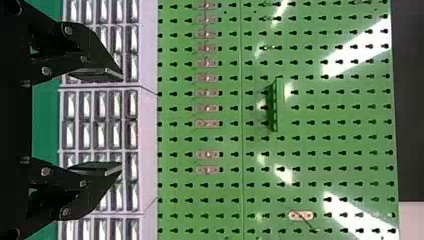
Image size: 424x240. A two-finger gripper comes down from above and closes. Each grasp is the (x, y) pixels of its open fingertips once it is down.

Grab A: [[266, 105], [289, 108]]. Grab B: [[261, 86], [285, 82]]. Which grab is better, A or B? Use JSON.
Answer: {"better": "A", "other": "off_balance"}

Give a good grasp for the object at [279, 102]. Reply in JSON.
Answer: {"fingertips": [[266, 108], [289, 103]]}

